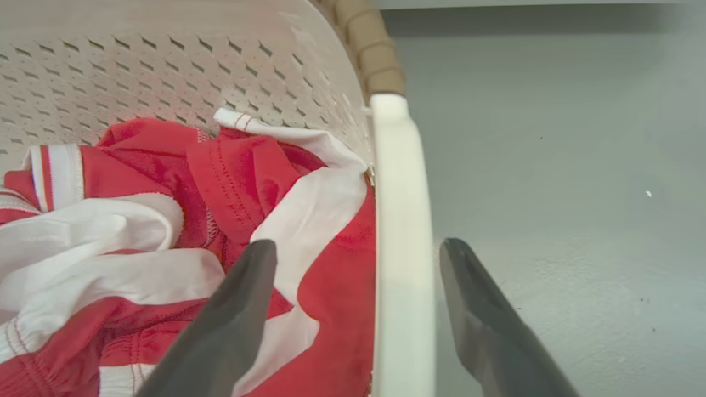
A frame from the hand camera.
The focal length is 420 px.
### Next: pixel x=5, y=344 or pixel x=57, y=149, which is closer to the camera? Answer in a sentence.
Pixel x=5, y=344 is in front.

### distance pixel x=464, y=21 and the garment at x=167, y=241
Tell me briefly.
Looks like 7.4 inches.

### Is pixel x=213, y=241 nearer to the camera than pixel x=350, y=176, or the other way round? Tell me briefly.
Looks like pixel x=350, y=176.

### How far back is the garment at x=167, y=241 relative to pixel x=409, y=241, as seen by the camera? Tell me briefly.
Roughly 4.7 inches.

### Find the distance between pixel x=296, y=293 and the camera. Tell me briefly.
6.7 inches, roughly.

